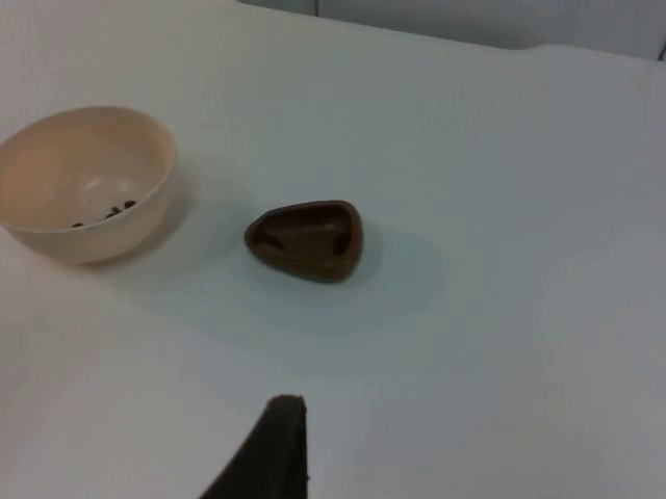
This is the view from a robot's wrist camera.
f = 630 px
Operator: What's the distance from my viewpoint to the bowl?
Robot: 54.6 centimetres
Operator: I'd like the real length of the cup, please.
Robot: 9.4 centimetres
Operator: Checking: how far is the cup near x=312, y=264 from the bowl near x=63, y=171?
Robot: 23.7 centimetres
